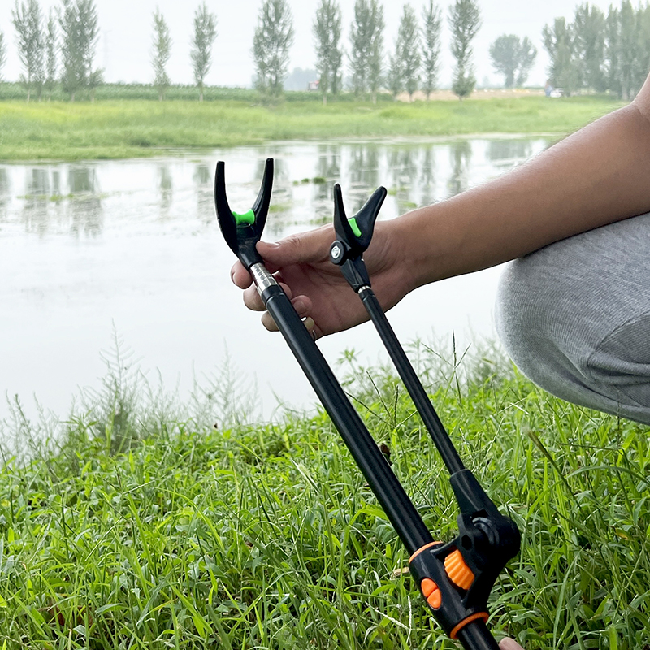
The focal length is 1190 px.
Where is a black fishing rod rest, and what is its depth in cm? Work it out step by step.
Location: (479, 517)
Endpoints: (336, 185), (492, 647)
Apparent size = √((492 − 336)² + (647 − 185)²) = 488 px
True size ≈ 41.3 cm
Depth = focal length × true size / apparent size = 1190 × 41.3 / 488 = 100.7 cm
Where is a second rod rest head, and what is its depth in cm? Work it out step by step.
Location: (245, 222)
Endpoints: (222, 160), (247, 268)
Apparent size = √((247 − 222)² + (268 − 160)²) = 111 px
True size ≈ 11.4 cm
Depth = focal length × true size / apparent size = 1190 × 11.4 / 111 = 122.2 cm
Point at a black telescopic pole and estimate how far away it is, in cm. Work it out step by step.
Location: (343, 415)
Endpoints: (255, 264), (421, 547)
Apparent size = √((421 − 255)² + (547 − 264)²) = 328 px
True size ≈ 29.9 cm
Depth = focal length × true size / apparent size = 1190 × 29.9 / 328 = 108.5 cm
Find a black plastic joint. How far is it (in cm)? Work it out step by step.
Location: (349, 265)
Endpoints: (334, 241), (365, 286)
Apparent size = √((365 − 334)² + (286 − 241)²) = 55 px
True size ≈ 5.3 cm
Depth = focal length × true size / apparent size = 1190 × 5.3 / 55 = 114.7 cm
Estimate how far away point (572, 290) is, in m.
1.183
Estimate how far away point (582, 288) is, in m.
1.176
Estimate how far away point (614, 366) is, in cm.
116.3
